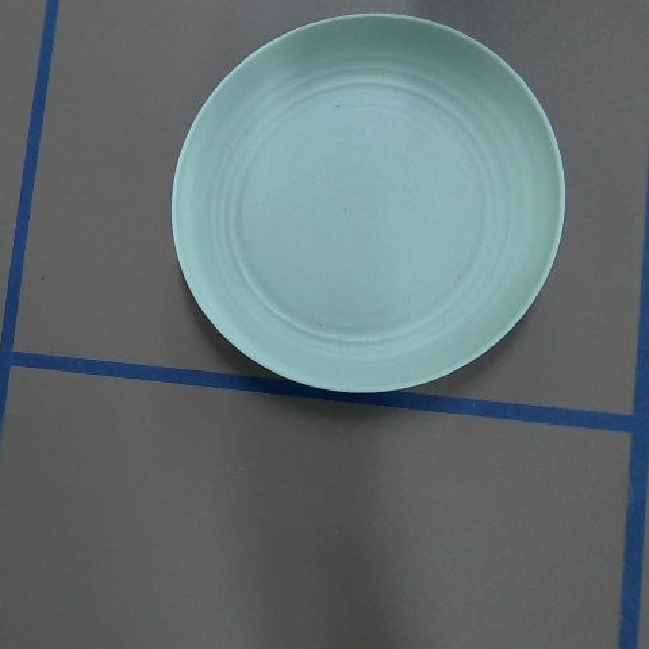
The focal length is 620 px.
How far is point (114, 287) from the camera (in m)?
0.431
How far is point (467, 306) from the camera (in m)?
0.375
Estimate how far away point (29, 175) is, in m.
0.450
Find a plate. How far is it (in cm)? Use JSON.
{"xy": [368, 189], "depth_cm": 39.7}
